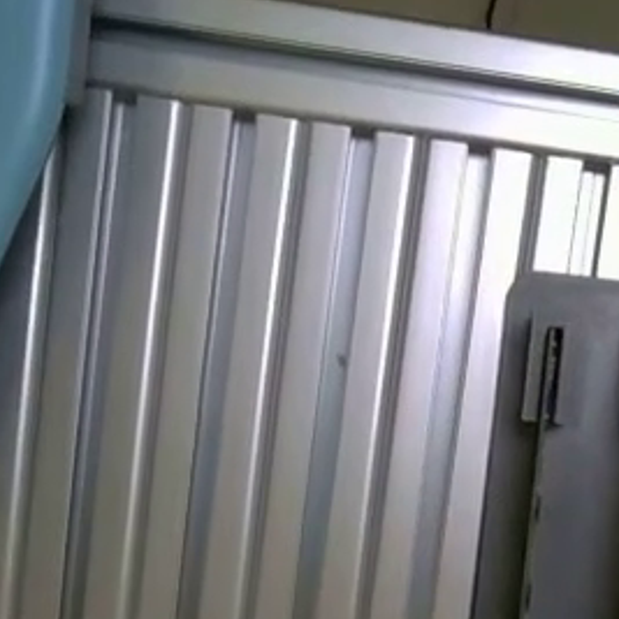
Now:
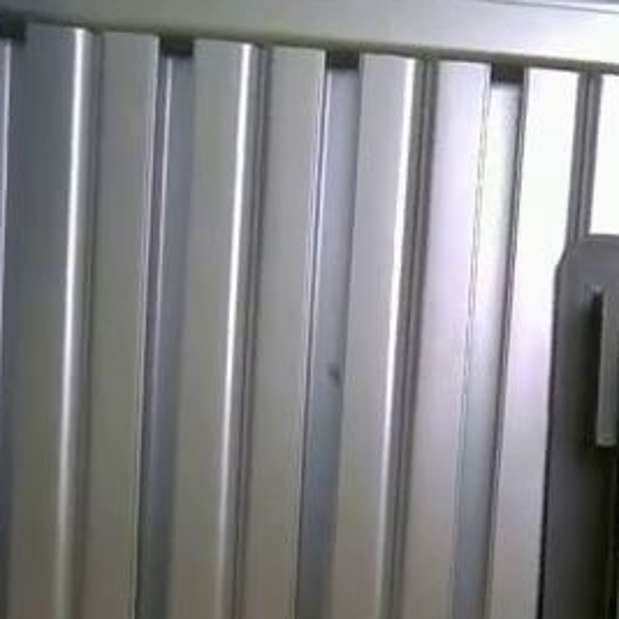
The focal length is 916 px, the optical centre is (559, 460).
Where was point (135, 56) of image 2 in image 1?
[214, 124]
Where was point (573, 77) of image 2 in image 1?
[528, 156]
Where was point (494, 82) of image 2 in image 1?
[471, 155]
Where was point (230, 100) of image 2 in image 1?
[279, 159]
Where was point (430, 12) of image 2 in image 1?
[429, 103]
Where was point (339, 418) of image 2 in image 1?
[343, 393]
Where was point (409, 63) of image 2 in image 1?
[410, 140]
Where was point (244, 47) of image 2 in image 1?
[292, 121]
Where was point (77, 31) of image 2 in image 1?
[174, 102]
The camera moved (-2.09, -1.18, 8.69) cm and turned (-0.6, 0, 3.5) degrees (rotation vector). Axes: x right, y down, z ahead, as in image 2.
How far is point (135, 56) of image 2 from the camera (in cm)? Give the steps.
Match in image 1: (214, 124)
Lens distortion: small
Corrected for the turn = (214, 124) rotated by (0.6, 0, -3.5) degrees = (192, 135)
Disparity in y = 135 - 56 = 79 px
Pixels from centre = 135 - 460 = -325 px
Depth = (focal length · move down - pixels from centre · move ahead) / disparity = (916 · (-1.18) - (-325) · 8.69) / 79 = (-1080.88 - (-2824.25)) / 79 = 1743.37 / 79 = 22.1 cm
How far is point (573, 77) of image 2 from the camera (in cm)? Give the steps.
Match in image 1: (528, 156)
Lens distortion: small
Corrected for the turn = (528, 156) rotated by (0.6, 0, -3.5) degrees = (509, 148)
Disparity in y = 148 - 77 = 71 px
Pixels from centre = 148 - 460 = -312 px
Depth = (focal length · move down - pixels from centre · move ahead) / disparity = (916 · (-1.18) - (-312) · 8.69) / 71 = (-1080.88 - (-2711.28)) / 71 = 1630.4 / 71 = 23.0 cm
